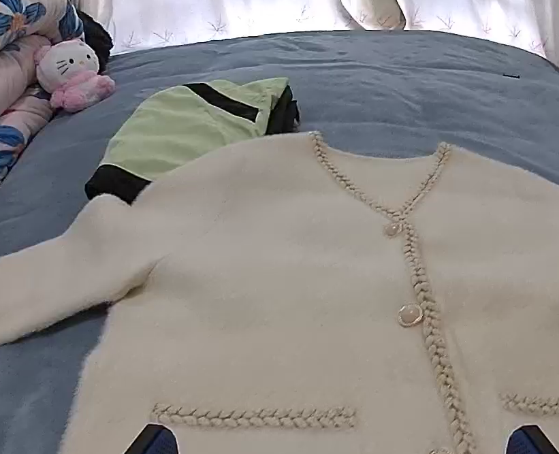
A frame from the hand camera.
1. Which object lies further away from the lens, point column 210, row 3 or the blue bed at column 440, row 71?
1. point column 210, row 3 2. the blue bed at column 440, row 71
1.
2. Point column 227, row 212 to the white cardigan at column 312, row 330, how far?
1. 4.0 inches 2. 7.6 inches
2.
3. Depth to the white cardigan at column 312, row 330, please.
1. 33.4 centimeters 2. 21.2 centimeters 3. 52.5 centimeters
1.
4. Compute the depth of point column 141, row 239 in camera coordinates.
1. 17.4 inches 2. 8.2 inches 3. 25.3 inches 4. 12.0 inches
1.
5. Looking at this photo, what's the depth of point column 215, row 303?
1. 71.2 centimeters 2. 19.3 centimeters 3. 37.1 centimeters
3.
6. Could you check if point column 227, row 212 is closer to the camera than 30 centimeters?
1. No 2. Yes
1.
